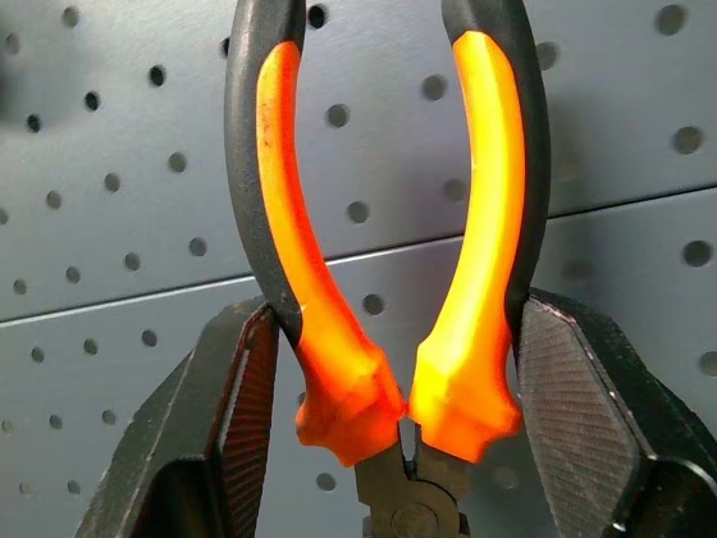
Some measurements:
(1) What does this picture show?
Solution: A pair of pliers with orange and black handles is between two dark gripper fingers, in front of a grey panel full of holes.
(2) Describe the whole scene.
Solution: A pair of orange and black pliers hangs handles-up in front of grey metal panels dotted with round holes. Two black gripper fingers with ridged inner pads sit on either side of the handles. A seam runs across the panels behind them.
(3) Checking: how far is the point at column 470, row 388 from my camera right now? In mm, please. Return JSON.
Solution: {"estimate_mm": 84}
(4) Can you tell how far the pliers at column 306, row 291 is from the camera? In mm, please. Return JSON.
Solution: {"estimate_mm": 83}
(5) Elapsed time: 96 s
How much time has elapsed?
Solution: 96 seconds
(6) Between the point at column 178, row 176 and the point at column 446, row 311, which is at greater depth? Return JSON.
Solution: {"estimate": "point at column 178, row 176"}
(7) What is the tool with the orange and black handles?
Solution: It is a pair of pliers.
